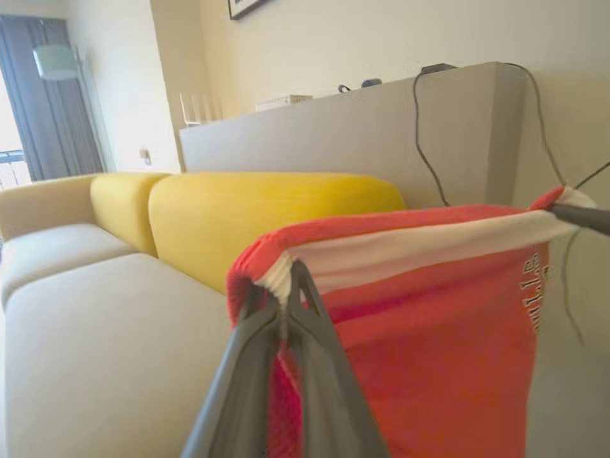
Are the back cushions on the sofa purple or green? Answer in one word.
Yellow

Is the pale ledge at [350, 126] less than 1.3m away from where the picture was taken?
Yes.

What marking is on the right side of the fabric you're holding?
Dark lettering with a light outline

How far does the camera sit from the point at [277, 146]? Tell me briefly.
Roughly 1.162m.

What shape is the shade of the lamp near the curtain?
Roughly cylindrical, like a drum

